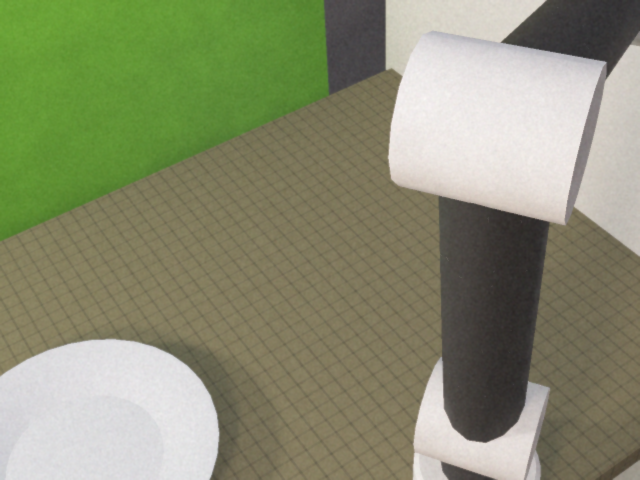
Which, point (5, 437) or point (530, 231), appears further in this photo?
point (5, 437)

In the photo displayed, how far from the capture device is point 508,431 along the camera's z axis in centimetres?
67.3

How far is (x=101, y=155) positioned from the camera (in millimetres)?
1268

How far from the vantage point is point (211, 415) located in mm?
819

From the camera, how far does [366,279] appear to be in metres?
0.953

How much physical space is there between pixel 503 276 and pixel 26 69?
0.804 meters

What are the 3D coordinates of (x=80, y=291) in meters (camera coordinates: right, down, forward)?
(-0.246, 0.053, 0.962)

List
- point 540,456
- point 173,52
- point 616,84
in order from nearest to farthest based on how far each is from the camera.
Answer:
point 540,456
point 616,84
point 173,52

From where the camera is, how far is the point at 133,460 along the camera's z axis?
812 mm

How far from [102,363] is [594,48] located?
555mm

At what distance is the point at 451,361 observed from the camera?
606 millimetres

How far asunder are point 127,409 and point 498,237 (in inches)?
19.10

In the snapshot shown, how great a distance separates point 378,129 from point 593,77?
716 millimetres

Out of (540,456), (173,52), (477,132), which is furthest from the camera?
(173,52)

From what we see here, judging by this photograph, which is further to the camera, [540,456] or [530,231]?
[540,456]

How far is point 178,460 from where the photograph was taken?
31.64 inches

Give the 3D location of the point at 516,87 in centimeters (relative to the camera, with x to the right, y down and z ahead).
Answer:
(8.7, -6.8, 41.5)

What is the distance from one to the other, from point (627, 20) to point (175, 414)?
19.87 inches

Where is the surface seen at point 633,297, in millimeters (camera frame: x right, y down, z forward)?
(307, 56, 918)

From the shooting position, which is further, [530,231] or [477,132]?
[530,231]

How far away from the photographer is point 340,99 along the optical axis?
3.838 ft

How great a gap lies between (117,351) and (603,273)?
48.5 cm

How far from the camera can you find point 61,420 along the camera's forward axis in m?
0.845
